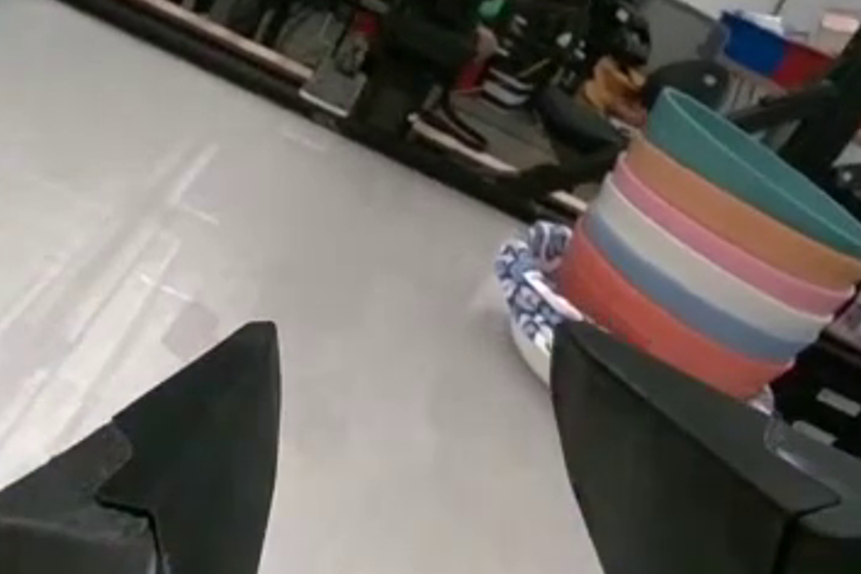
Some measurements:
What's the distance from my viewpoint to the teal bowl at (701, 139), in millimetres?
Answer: 451
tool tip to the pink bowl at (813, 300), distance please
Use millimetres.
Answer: 411
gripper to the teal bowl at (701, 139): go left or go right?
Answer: right
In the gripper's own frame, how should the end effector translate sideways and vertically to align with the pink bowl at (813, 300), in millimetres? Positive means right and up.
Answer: 250, -134
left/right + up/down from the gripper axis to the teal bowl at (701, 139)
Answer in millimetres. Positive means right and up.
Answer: 195, -55
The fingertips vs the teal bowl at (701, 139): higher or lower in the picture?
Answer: lower
